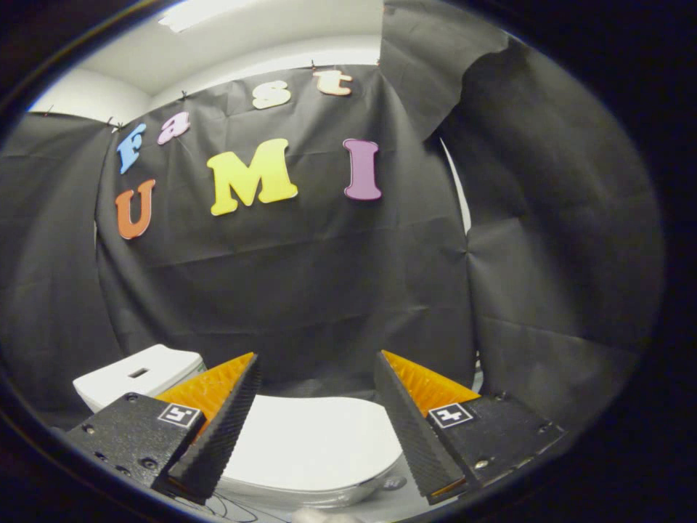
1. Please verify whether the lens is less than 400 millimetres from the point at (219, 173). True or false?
false
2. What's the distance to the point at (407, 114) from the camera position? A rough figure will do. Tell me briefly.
Maybe 879 millimetres.
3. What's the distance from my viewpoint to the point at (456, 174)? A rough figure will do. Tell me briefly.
The depth is 851 millimetres.
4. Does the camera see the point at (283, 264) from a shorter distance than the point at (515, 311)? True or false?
false
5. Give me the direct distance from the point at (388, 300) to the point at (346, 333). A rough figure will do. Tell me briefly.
Best guess: 256 millimetres.
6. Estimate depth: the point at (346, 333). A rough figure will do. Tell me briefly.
The point at (346, 333) sits about 1023 millimetres away.
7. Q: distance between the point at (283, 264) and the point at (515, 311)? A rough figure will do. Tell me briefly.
Roughly 929 millimetres in a straight line.
